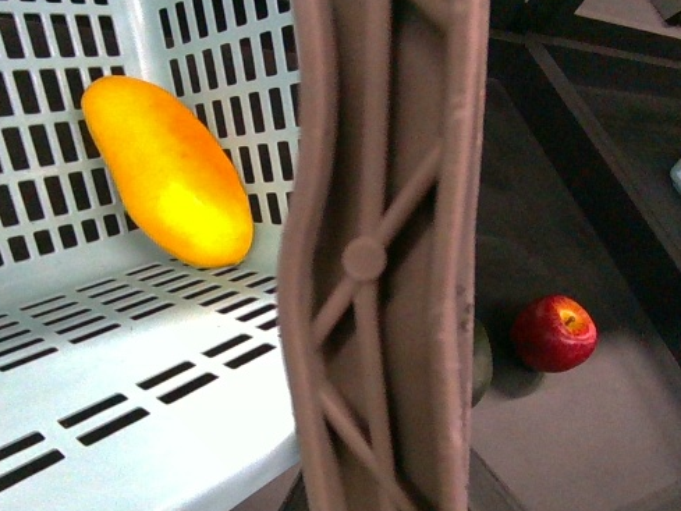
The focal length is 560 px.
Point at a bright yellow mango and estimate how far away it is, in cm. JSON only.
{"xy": [180, 187], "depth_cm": 29.1}
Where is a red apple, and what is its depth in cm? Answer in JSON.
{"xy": [554, 332], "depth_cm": 54.8}
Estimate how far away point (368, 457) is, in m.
0.064
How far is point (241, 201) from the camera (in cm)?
30.9
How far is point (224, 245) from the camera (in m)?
0.302
